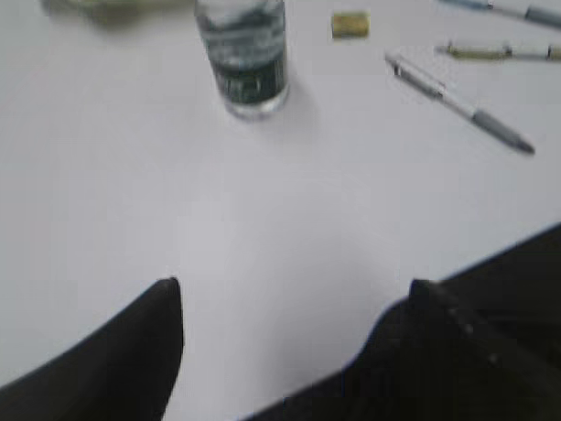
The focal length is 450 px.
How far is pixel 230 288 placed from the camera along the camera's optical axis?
33.9 centimetres

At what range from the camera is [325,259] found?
343 millimetres

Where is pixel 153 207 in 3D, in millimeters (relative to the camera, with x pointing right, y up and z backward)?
(-102, 3, -363)

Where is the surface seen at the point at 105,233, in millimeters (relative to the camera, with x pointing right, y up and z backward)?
(-137, -18, -357)

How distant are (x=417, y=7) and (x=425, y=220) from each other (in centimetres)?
21.2

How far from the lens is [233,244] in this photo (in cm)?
35.0

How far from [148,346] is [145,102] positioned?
1.106ft

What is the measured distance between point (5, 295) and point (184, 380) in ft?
0.498

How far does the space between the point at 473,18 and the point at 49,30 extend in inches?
15.75

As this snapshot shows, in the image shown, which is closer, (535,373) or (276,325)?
(535,373)

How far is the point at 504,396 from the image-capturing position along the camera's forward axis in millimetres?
71

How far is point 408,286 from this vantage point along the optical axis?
334 millimetres

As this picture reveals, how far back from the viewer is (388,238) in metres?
0.347

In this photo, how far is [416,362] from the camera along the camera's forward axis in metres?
0.111

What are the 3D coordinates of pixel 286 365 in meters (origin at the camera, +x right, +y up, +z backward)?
(0.004, -0.108, -0.320)

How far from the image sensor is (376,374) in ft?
1.035

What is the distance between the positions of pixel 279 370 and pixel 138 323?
0.800 feet

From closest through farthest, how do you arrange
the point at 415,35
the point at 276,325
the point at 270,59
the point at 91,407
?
the point at 91,407, the point at 270,59, the point at 276,325, the point at 415,35

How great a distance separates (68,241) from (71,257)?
0.046 ft

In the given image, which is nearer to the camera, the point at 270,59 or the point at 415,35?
the point at 270,59

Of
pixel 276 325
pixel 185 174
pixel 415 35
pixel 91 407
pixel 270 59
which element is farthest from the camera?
pixel 415 35

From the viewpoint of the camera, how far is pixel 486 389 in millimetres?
77

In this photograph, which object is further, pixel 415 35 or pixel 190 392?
pixel 415 35
